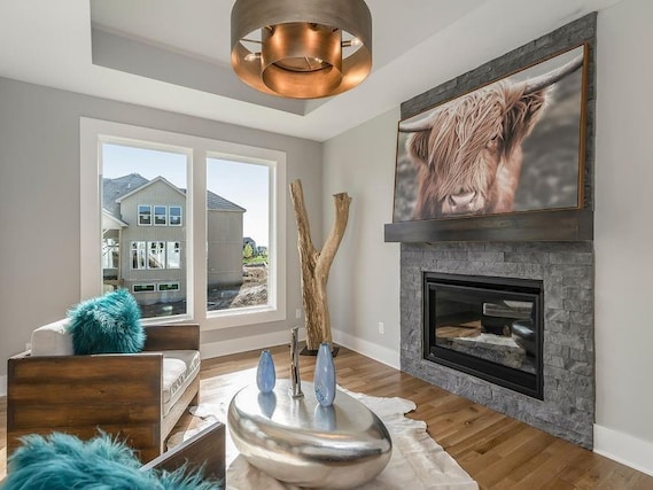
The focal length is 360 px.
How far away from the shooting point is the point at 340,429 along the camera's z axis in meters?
1.61

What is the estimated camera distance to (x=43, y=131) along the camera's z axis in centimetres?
287

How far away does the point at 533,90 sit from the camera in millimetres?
2338

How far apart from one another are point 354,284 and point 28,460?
11.5ft

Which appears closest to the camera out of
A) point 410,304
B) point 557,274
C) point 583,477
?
point 583,477

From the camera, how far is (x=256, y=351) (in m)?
3.93

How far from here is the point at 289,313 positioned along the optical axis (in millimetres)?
4286

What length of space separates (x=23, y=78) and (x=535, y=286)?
4.11 m

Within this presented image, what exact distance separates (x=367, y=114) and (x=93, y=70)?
7.91ft

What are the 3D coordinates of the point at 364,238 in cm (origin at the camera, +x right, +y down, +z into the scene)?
(40, -7, 389)

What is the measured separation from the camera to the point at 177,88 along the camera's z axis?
2.96 metres

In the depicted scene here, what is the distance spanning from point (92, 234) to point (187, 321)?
1208 mm

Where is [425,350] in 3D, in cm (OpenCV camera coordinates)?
(86, 93, 319)

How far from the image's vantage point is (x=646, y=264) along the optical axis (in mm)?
1977

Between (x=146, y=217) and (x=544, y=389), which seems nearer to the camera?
(x=544, y=389)

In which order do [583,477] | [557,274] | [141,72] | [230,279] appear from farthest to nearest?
[230,279]
[141,72]
[557,274]
[583,477]

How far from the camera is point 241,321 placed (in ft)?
12.8

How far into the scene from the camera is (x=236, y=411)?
183 centimetres

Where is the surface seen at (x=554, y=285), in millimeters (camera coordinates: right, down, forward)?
(1420, 251, 2299)

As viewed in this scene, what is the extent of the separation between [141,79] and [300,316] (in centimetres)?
291

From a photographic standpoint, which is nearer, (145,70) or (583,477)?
(583,477)

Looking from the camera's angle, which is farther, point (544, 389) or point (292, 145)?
point (292, 145)

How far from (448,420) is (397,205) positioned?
1.76m
